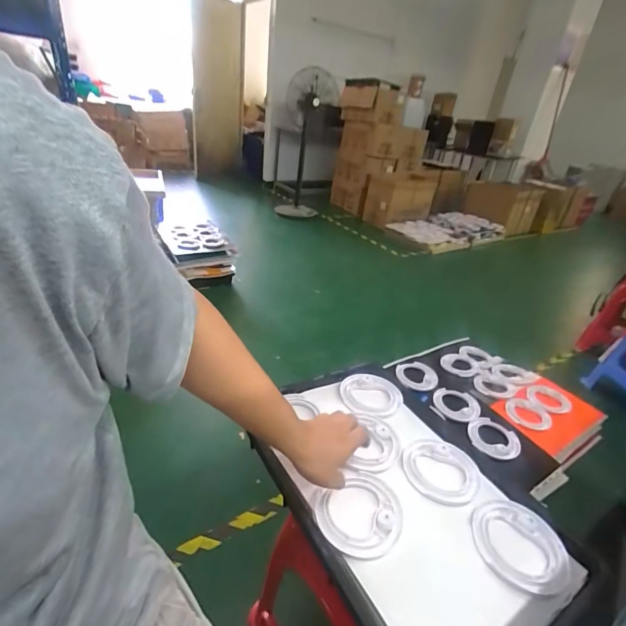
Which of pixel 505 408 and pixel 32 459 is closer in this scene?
pixel 32 459

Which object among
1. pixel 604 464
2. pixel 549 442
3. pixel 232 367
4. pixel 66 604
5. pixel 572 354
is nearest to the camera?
pixel 66 604

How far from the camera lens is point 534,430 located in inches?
45.98

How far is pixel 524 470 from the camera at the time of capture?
3.146 feet

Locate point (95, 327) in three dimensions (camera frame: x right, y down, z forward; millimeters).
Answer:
(-111, 8, 190)

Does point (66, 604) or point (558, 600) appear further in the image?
point (558, 600)

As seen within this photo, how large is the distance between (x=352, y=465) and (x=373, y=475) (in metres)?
0.04

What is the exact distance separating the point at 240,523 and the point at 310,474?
74.5cm

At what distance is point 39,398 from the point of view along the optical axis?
173mm

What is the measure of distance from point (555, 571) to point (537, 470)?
492 mm

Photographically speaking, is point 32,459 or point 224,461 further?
point 224,461

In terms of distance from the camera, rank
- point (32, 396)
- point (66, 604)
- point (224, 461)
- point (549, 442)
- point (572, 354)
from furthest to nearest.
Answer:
point (572, 354), point (224, 461), point (549, 442), point (66, 604), point (32, 396)

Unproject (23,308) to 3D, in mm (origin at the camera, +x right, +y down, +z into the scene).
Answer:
(-117, -2, 151)

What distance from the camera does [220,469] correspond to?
1.38 m

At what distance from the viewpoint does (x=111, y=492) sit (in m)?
0.32

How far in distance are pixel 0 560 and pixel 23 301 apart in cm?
14.2

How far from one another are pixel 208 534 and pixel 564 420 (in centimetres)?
113.8

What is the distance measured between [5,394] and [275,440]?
0.34 meters

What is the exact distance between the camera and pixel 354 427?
1.832ft

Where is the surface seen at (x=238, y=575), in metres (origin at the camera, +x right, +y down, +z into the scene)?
(-0.191, 0.670, 0.956)

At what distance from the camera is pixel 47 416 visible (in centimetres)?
18.1

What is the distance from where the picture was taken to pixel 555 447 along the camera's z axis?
1.12m

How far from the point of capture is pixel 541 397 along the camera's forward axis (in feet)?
4.21
